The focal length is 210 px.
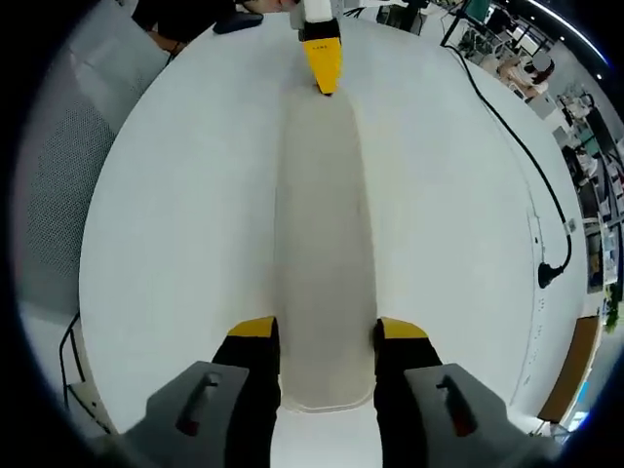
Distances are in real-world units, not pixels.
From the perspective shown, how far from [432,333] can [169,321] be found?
0.680ft

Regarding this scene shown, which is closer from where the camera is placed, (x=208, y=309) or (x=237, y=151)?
(x=208, y=309)

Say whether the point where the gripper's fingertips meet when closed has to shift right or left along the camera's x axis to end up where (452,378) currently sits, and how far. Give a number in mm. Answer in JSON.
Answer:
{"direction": "right", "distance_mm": 33}

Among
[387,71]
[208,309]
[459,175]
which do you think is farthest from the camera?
[387,71]

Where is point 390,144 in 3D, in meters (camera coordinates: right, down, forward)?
(0.063, -0.076, 0.172)

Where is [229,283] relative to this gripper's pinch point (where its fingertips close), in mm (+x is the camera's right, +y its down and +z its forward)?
(-75, -17, 1)

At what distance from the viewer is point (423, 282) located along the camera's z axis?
143 millimetres

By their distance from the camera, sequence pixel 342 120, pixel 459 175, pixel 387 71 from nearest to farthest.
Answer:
pixel 342 120 < pixel 459 175 < pixel 387 71

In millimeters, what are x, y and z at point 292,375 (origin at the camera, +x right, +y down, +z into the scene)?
(-16, 81, 90)

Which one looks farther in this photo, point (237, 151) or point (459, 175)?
point (459, 175)

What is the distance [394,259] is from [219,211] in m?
0.134

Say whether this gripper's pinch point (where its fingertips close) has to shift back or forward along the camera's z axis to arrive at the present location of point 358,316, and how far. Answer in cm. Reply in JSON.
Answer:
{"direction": "back", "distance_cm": 2.4}

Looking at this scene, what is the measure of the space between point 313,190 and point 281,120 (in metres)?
0.092

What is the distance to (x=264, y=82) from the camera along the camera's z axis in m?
0.181

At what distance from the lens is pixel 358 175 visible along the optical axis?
0.130 meters

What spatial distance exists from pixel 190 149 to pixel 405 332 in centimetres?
21.2

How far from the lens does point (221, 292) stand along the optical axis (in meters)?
0.126

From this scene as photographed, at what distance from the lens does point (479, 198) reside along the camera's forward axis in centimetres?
17.2

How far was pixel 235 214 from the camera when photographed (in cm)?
14.1

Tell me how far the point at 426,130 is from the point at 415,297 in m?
0.171

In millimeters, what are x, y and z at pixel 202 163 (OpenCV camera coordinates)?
(-102, -55, 149)

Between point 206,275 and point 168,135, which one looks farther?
point 168,135

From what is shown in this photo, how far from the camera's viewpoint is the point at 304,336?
9.7 centimetres

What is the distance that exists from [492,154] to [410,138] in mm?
147

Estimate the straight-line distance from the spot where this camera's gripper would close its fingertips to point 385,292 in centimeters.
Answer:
3.6

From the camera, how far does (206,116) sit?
0.162 metres

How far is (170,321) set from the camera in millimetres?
114
